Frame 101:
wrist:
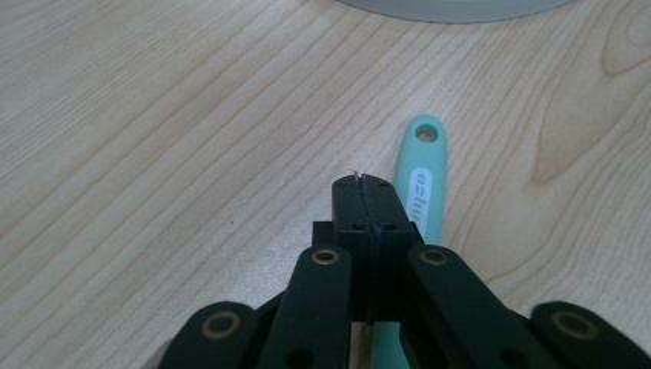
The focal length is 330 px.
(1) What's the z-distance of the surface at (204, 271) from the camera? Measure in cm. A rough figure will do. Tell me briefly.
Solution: The camera depth at the surface at (204, 271) is 11 centimeters.
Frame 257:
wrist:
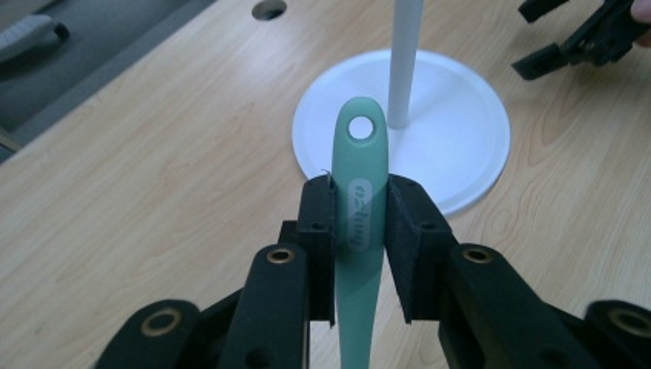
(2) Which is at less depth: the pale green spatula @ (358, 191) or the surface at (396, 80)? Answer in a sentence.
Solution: The pale green spatula @ (358, 191) and the surface at (396, 80) differ in depth, and the closer of them is the pale green spatula @ (358, 191).
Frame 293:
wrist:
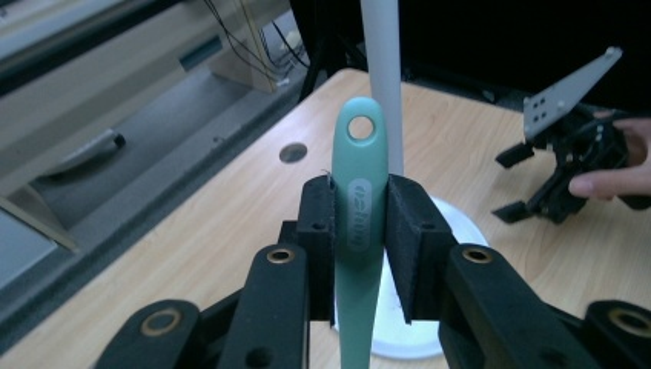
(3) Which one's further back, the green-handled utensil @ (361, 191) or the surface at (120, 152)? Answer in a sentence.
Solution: Between the surface at (120, 152) and the green-handled utensil @ (361, 191), the one that lies farther from the camera is the surface at (120, 152).
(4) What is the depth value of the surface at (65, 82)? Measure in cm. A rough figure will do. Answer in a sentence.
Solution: Seen from the camera, the surface at (65, 82) lies at a depth of 112 centimeters.
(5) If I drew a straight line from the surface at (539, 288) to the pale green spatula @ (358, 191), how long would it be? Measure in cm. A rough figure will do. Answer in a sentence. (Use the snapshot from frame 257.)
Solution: The segment joining the surface at (539, 288) and the pale green spatula @ (358, 191) has a length of 23 centimeters.
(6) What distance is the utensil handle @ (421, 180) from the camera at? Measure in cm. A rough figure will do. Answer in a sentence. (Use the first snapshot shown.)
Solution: The photo places the utensil handle @ (421, 180) at a depth of 11 centimeters.
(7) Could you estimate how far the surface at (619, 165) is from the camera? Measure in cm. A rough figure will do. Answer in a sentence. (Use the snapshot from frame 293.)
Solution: The surface at (619, 165) appears at a camera distance of 29 centimeters.
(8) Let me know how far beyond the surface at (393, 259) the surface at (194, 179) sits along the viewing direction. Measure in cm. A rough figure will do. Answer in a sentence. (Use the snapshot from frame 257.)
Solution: The surface at (194, 179) is more remote from the camera than the surface at (393, 259) by 24 centimeters.
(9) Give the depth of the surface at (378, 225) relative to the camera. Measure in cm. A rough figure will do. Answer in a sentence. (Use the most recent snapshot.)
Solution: The z-distance from the camera to the surface at (378, 225) is 11 centimeters.
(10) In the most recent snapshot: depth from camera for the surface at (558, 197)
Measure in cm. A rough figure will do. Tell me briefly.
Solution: The camera depth at the surface at (558, 197) is 31 centimeters.
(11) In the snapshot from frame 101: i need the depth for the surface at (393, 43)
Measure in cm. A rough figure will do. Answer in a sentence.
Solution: The z-distance from the camera to the surface at (393, 43) is 14 centimeters.
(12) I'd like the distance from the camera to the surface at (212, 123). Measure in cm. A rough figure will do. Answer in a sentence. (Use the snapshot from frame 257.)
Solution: From the lens, the surface at (212, 123) is about 37 centimeters away.
